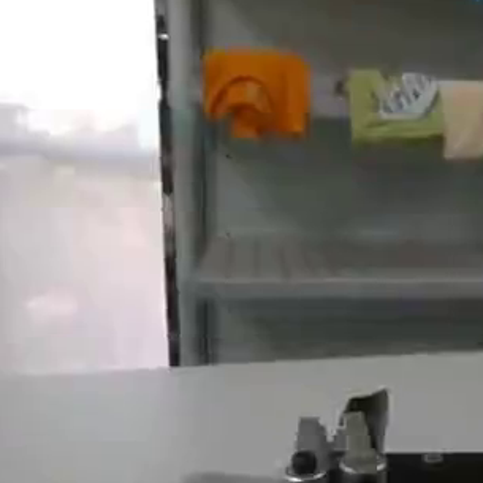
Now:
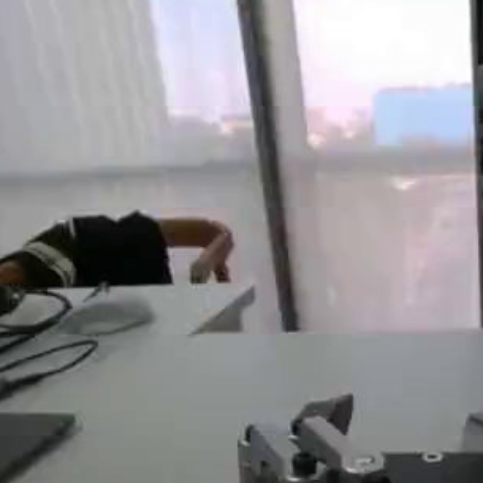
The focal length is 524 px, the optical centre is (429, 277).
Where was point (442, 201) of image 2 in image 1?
[157, 214]
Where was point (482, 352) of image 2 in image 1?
[60, 405]
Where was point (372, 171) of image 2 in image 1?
[66, 171]
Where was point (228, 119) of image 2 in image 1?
out of view
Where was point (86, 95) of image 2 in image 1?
out of view
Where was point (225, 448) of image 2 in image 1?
out of view
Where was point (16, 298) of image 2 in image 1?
out of view
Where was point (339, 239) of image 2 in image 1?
[16, 250]
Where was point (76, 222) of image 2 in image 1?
out of view
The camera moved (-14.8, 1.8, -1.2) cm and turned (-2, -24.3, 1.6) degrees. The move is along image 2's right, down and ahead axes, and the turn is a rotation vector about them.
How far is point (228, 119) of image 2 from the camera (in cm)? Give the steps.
Same point in image 1: out of view, so can't triangulate
Depth by eye ≈ 173.2 cm
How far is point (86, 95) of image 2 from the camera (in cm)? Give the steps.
Same point in image 1: out of view, so can't triangulate
Depth by eye ≈ 176.2 cm
